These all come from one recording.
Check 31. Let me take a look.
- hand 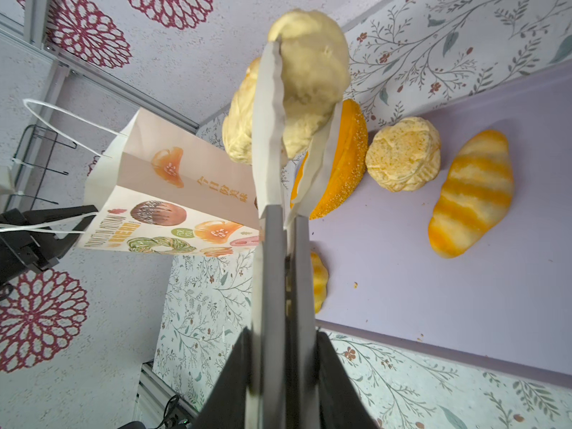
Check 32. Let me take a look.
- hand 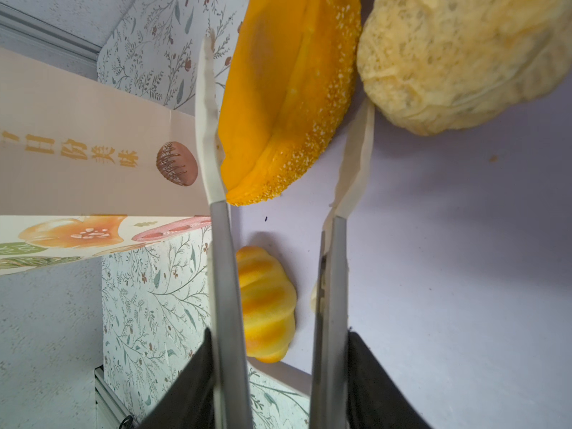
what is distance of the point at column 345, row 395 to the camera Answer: 7.6 centimeters
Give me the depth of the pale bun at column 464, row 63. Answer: 9.3 centimeters
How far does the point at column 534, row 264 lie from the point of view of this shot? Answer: 11.9 centimeters
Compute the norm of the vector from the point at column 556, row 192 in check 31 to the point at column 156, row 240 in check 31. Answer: 50.2 centimeters
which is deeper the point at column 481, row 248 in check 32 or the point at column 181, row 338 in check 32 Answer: the point at column 181, row 338 in check 32
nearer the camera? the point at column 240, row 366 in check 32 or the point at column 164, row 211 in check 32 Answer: the point at column 240, row 366 in check 32
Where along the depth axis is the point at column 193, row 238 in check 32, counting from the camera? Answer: 31.1 centimeters
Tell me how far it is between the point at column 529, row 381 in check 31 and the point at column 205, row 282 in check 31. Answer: 55.4 centimeters
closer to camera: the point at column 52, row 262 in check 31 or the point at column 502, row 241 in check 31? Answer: the point at column 502, row 241 in check 31
